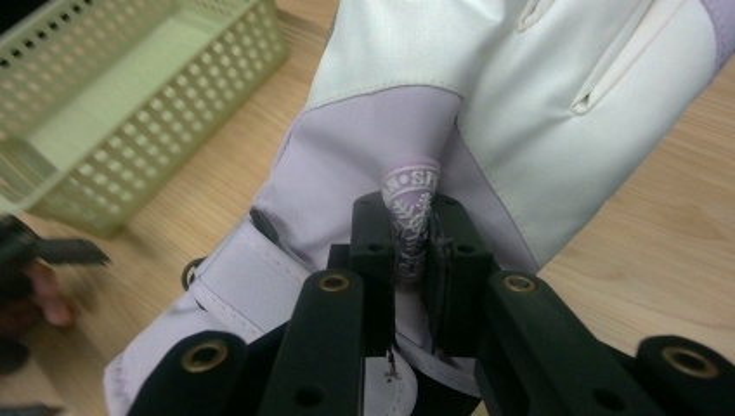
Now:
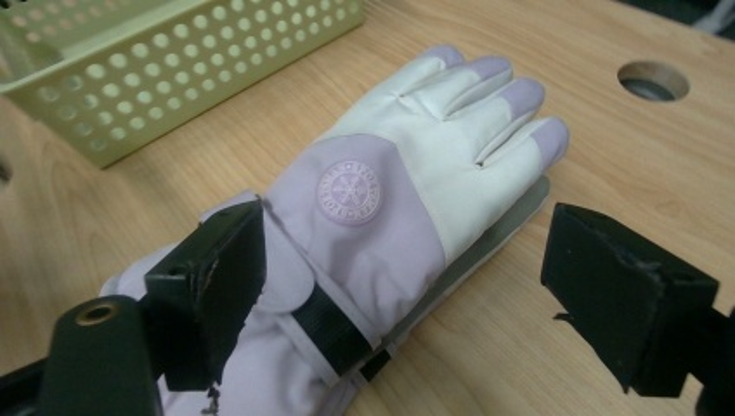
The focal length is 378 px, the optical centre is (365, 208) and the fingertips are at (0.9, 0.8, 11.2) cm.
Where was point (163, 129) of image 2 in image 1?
[149, 194]
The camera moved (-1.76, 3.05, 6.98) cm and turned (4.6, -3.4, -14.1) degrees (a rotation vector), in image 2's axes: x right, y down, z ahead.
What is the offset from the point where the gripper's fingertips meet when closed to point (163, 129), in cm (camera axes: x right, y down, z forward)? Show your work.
Match in image 1: (149, 194)
Lens distortion: small
With the camera's turn undone = (149, 194) rotated by (-4.6, 3.4, 14.1) degrees = (184, 176)
Parallax in y = 176 − 129 = 47 px
Pixels from centre = 176 − 208 = -32 px
Depth = (focal length × move down − pixels from centre × move ahead) / parallax = (378 × 3.05 − (-32) × 6.98) / 47 = (1152.9 − (-223.36)) / 47 = 1376.26 / 47 = 29.3 cm
Right of the camera ≈ -15.8 cm
Down from the camera ≈ -6.2 cm
Offset = (right, down, depth) − fingertips = (-15.8, -6.2, 29.3) − (0.9, 0.8, 11.2) = (-16.7, -7.0, 18.1) cm
If I closed now, would that point be between the fingertips? no
